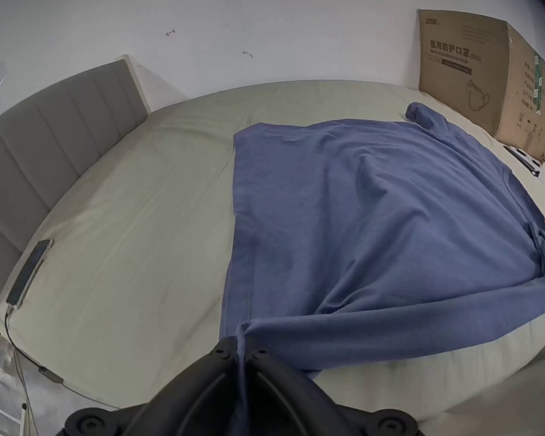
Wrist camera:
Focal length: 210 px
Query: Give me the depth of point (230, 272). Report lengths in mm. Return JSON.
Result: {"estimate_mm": 192}
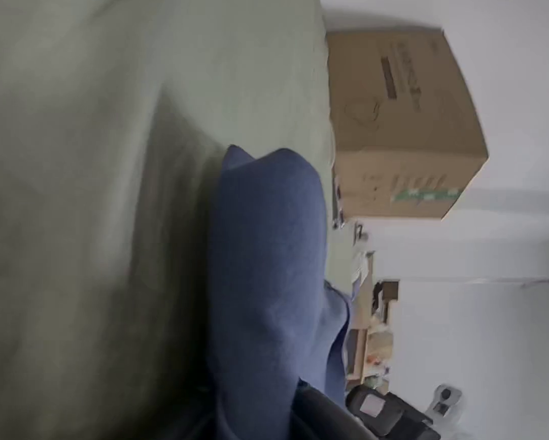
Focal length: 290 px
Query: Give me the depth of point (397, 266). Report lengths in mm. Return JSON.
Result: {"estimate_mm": 2834}
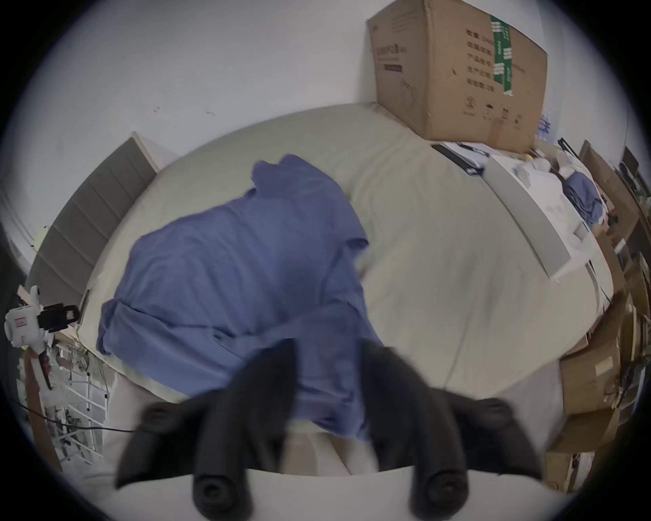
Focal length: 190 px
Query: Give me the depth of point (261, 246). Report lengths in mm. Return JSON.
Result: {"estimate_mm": 280}
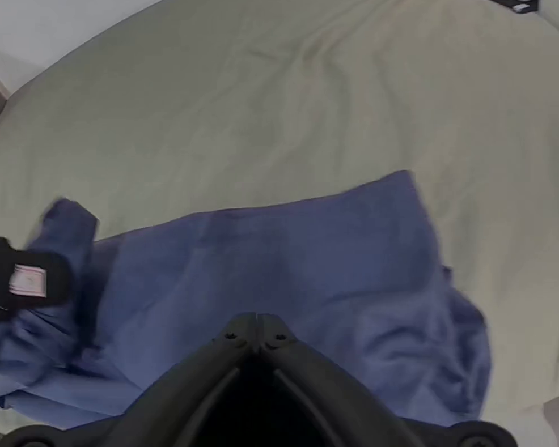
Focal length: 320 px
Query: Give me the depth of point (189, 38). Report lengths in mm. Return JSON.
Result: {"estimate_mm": 536}
